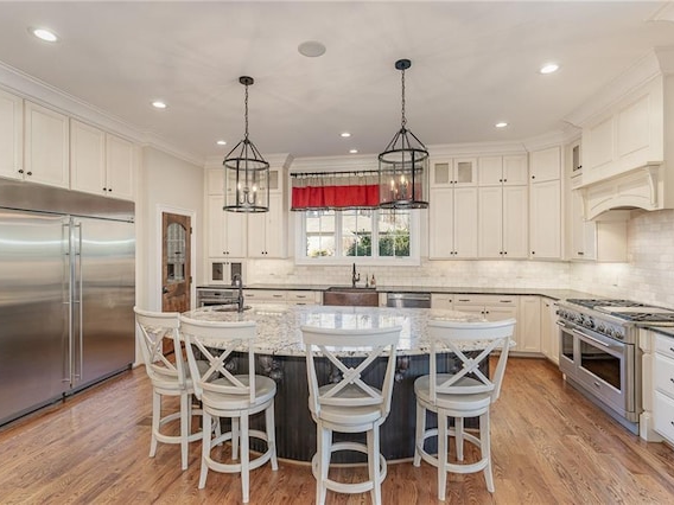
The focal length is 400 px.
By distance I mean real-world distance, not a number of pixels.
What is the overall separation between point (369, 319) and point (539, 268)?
355 cm

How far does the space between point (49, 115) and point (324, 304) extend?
3.66 metres

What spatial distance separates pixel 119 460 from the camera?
8.72 ft

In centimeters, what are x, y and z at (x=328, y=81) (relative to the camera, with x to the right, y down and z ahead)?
(-8, -145, 335)

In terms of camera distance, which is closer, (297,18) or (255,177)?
(297,18)

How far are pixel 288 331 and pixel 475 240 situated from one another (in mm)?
3691

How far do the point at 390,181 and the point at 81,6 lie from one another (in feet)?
7.29

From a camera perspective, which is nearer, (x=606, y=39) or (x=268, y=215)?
(x=606, y=39)

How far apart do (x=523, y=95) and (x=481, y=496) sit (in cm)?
335

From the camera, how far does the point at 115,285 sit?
425 centimetres

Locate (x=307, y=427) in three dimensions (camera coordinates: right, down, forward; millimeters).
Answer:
(-195, 1157, 2619)

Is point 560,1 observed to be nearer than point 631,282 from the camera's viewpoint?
Yes

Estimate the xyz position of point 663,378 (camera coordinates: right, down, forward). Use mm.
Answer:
(2317, 897, 2882)

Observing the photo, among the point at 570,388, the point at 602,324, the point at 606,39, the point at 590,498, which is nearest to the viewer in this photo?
the point at 590,498

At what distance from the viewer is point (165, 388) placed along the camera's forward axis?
258cm

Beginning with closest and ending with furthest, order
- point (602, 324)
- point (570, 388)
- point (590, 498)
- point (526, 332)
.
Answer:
point (590, 498) < point (602, 324) < point (570, 388) < point (526, 332)

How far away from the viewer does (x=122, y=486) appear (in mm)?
2369

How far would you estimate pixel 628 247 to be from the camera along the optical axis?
13.8 feet

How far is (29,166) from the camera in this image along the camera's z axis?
3.33 meters

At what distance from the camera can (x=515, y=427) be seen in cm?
323

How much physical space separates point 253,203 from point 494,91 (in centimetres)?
240

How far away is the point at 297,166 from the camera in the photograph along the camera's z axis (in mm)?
6184

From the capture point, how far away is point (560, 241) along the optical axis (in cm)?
505
